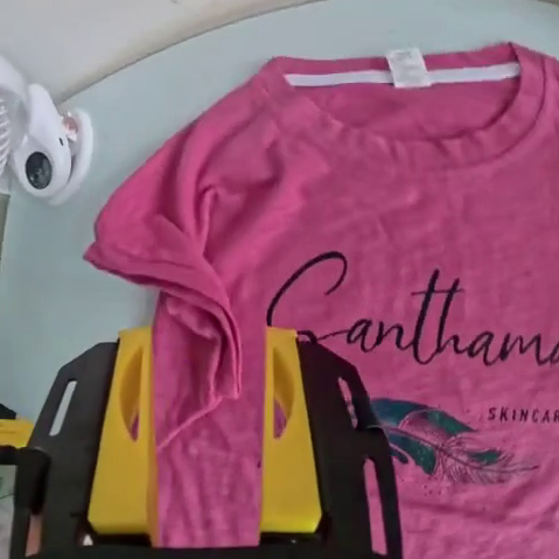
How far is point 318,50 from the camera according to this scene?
0.298m

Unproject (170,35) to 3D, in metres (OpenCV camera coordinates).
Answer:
(-0.127, -0.341, 0.364)

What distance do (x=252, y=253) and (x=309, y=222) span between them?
0.056 meters

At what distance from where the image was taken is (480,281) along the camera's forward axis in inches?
9.09

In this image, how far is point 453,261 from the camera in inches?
9.39

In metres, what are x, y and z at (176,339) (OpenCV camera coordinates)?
(-0.095, 0.055, 0.288)

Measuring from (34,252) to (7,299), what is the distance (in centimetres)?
11.7

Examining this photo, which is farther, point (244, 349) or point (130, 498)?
point (244, 349)

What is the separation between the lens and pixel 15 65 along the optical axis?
322 millimetres

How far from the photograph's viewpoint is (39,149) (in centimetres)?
35.0

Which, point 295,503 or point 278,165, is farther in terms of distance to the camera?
point 278,165

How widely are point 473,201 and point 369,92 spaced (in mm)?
128

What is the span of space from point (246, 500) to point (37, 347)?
0.380 metres

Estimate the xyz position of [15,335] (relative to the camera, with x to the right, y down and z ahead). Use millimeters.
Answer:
(-434, 83, 412)

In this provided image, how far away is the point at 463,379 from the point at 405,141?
191 millimetres

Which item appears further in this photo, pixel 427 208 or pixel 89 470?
pixel 427 208

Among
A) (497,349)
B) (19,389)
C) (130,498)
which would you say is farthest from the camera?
(19,389)

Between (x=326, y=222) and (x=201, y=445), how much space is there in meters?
0.230

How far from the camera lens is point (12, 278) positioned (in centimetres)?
42.9

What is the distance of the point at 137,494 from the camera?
0.175 ft

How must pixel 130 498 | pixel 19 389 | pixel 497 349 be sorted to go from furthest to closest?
1. pixel 19 389
2. pixel 497 349
3. pixel 130 498

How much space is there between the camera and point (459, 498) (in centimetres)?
20.6

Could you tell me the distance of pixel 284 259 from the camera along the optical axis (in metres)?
0.276
